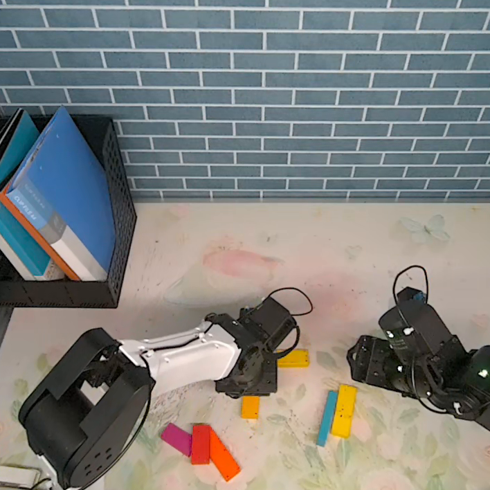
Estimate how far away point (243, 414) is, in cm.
90.0
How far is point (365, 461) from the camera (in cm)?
85.6
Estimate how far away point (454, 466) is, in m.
0.854
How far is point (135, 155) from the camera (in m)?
1.171
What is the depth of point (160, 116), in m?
1.090
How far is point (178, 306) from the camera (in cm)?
105.7
